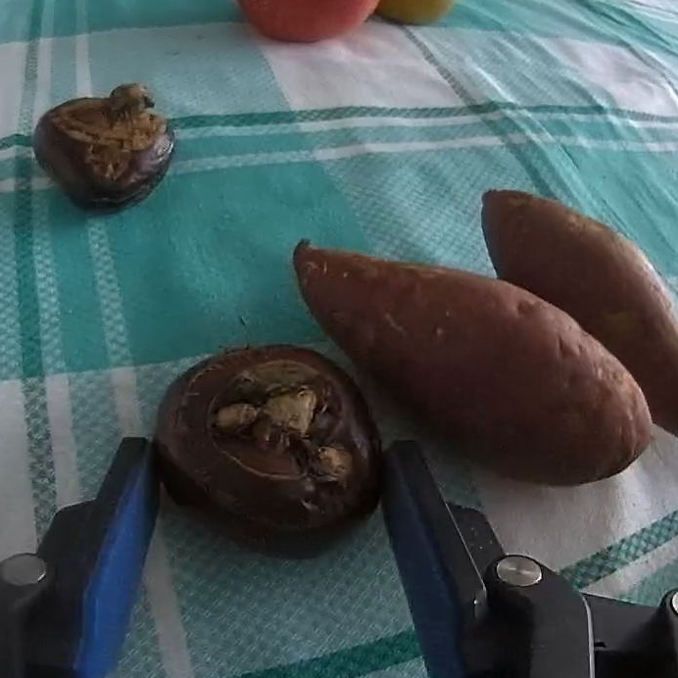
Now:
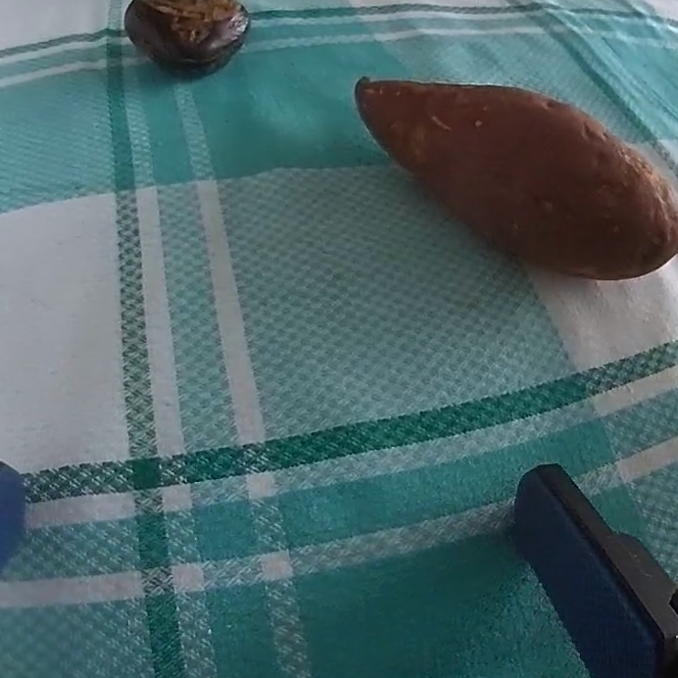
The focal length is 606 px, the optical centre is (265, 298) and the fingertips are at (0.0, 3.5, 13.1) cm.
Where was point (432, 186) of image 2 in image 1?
[375, 375]
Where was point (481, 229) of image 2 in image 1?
[425, 417]
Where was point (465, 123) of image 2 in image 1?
[424, 329]
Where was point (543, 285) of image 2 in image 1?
[487, 487]
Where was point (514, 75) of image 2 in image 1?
[467, 206]
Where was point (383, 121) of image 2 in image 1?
[325, 304]
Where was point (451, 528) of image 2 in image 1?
out of view
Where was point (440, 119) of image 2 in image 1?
[394, 318]
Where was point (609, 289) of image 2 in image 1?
[558, 491]
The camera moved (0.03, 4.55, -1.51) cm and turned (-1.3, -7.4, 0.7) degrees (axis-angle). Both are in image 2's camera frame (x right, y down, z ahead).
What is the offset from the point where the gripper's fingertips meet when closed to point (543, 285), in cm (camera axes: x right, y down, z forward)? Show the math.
Same point in image 1: (487, 487)
Lens distortion: too large to triangulate
Estimated depth ~ 14.2 cm
Right of the camera ~ 7.0 cm
Down from the camera ~ -0.3 cm
From the fingertips = (right, down, depth) - fingertips = (7.0, -0.3, 14.2) - (0.0, 3.5, 13.1) = (7.0, -3.8, 1.1) cm
Between the fingers? no
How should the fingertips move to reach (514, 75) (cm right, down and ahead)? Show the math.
Same point in image 1: (467, 206)
Lens distortion: too large to triangulate
Estimated depth ~ 19.9 cm
Right of the camera ~ 9.2 cm
Down from the camera ~ -8.2 cm
From the fingertips = (right, down, depth) - fingertips = (9.2, -8.2, 19.9) - (0.0, 3.5, 13.1) = (9.2, -11.7, 6.8) cm
Between the fingers? no
